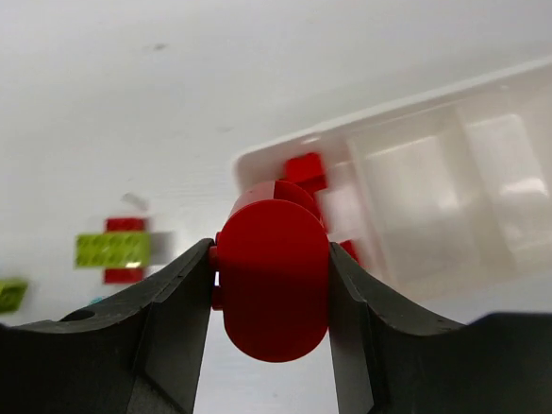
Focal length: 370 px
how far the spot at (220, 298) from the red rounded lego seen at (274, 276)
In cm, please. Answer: Approximately 2.3 centimetres.
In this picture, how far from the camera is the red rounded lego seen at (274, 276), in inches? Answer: Roughly 5.2 inches from the viewpoint.
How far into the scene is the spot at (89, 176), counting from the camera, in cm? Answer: It's 38.9 centimetres away.
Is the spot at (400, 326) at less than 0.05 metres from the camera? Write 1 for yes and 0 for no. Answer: 0
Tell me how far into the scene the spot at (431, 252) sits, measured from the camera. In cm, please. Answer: Roughly 33.0 centimetres from the viewpoint.
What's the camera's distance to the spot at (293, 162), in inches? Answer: Looks like 12.0 inches.
